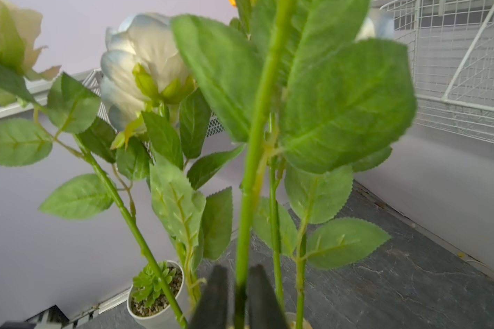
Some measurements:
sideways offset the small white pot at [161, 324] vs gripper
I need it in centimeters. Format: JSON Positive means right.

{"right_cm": -11.0}

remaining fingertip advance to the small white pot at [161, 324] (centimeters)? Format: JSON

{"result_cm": 13.4}

